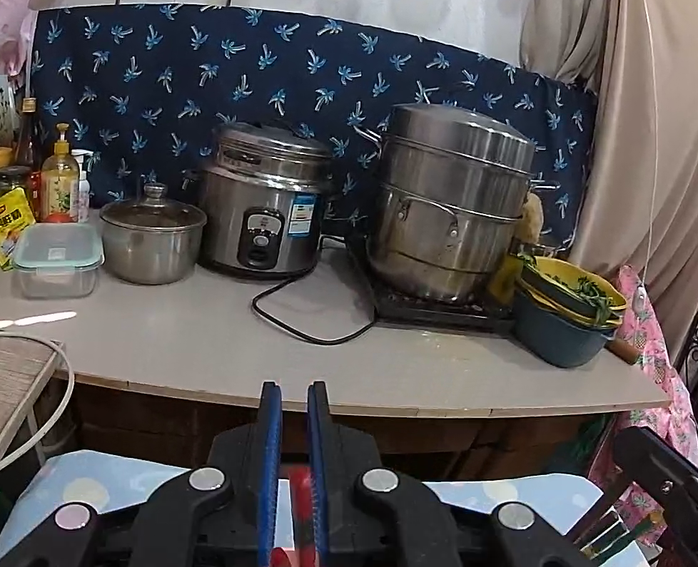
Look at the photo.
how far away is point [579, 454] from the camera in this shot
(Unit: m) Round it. Point [579, 454] sits about 0.88 m away.
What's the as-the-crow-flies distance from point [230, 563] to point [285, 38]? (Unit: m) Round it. Looks like 0.99 m.
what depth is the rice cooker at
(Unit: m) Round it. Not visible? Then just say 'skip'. I'd estimate 0.72 m.
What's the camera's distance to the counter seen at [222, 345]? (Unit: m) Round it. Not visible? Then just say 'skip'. Approximately 0.58 m.
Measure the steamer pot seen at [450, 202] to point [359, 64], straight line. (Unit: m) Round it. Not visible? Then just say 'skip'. I get 0.44 m.
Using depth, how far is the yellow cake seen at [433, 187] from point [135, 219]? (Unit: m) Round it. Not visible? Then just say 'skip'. skip
